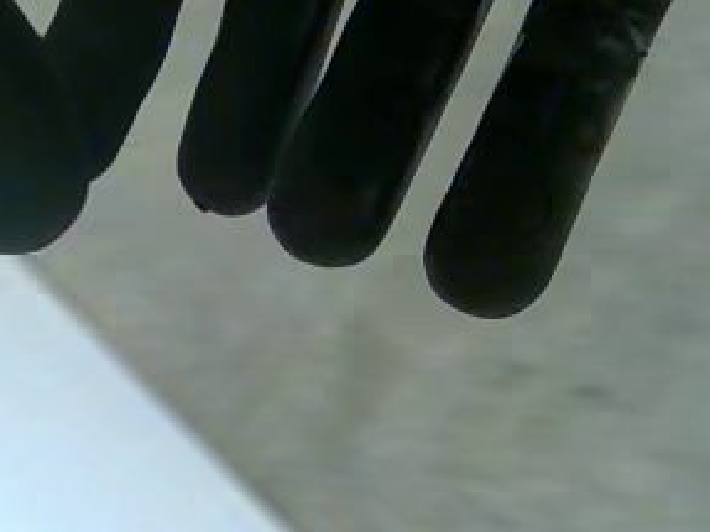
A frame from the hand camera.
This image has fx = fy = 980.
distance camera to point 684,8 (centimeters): 51.5
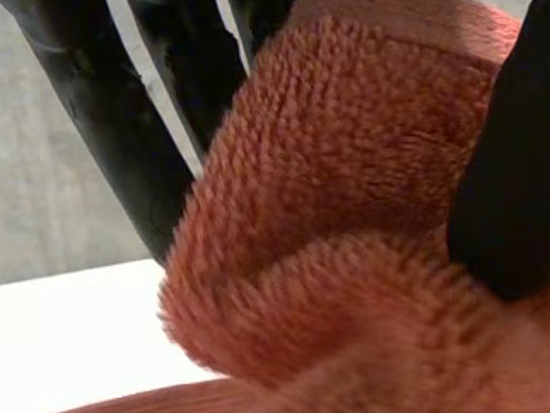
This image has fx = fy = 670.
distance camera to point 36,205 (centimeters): 60.7
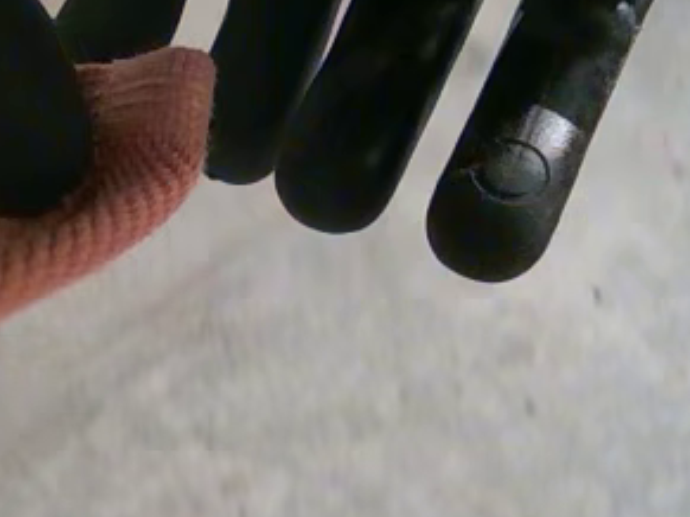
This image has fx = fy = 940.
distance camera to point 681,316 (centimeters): 81.2
